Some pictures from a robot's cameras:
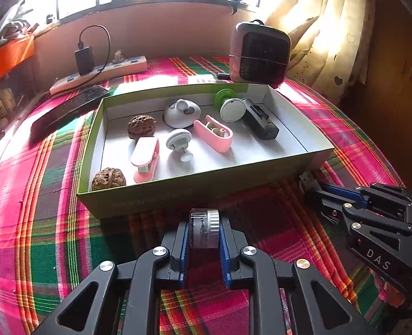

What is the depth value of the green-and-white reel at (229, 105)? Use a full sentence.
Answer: Relative to the camera, the green-and-white reel at (229, 105) sits at a depth of 0.196 metres.
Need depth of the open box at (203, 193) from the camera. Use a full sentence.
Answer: The open box at (203, 193) has a depth from the camera of 0.131 metres.
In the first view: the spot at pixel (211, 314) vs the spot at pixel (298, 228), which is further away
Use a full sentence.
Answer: Of the pair the spot at pixel (211, 314) and the spot at pixel (298, 228), the one farther out is the spot at pixel (298, 228).
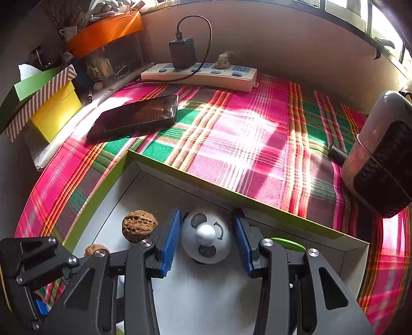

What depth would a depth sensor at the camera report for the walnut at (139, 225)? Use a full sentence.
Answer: The photo places the walnut at (139, 225) at a depth of 0.108 metres.
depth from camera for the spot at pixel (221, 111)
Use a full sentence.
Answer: The scene depth at the spot at pixel (221, 111) is 0.217 metres.
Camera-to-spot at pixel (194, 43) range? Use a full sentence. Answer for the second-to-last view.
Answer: The camera is separated from the spot at pixel (194, 43) by 0.468 metres.
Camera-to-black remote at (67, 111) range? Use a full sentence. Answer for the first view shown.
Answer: From where the picture was taken, the black remote at (67, 111) is about 0.205 metres away.
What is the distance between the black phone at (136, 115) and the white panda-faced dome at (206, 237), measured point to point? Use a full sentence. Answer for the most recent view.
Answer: The vector from the black phone at (136, 115) to the white panda-faced dome at (206, 237) has a length of 0.203 metres.
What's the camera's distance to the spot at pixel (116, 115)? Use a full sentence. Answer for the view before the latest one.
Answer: The distance between the lens and the spot at pixel (116, 115) is 0.201 metres.
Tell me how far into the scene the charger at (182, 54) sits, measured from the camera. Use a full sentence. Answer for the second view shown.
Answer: The z-distance from the camera to the charger at (182, 54) is 0.251 metres.
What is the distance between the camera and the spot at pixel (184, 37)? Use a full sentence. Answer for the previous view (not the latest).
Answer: The spot at pixel (184, 37) appears at a camera distance of 0.442 metres.
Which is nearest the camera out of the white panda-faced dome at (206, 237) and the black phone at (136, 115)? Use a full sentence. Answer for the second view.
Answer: When the white panda-faced dome at (206, 237) and the black phone at (136, 115) are compared by distance to the camera, the closer is the white panda-faced dome.
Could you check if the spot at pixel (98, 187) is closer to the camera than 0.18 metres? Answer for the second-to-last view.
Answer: yes
